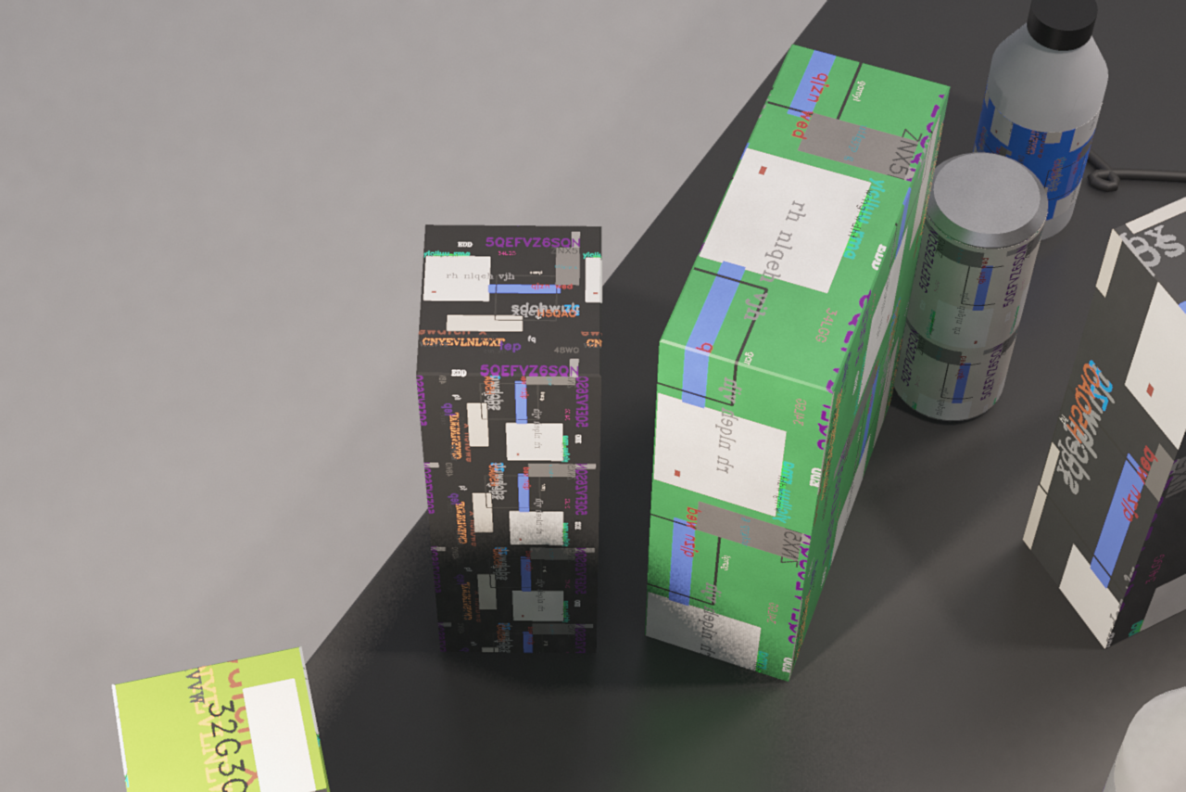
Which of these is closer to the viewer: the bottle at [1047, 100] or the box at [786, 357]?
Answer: box
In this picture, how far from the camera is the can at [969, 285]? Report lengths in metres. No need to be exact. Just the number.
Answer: 1.01
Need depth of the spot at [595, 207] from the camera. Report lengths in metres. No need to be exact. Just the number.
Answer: 2.05
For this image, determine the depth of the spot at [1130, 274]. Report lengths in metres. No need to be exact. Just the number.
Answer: 0.88
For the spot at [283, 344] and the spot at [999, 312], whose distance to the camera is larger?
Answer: spot at [283, 344]
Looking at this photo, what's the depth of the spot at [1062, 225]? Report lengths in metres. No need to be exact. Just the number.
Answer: 1.16
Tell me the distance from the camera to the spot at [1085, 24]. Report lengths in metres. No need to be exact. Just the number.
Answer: 1.06
